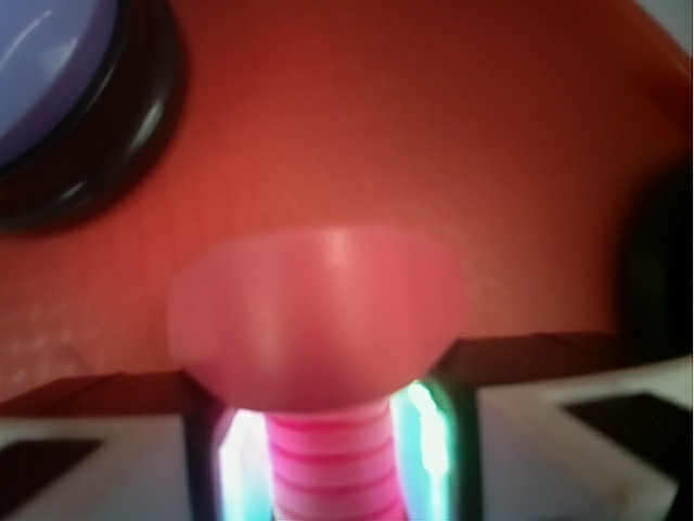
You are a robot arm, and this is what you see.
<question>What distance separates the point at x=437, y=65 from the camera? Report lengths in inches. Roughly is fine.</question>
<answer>4 inches</answer>
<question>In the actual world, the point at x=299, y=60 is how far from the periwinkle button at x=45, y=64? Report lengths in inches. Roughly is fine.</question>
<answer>3 inches</answer>
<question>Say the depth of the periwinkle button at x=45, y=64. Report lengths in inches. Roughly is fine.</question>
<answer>3 inches</answer>
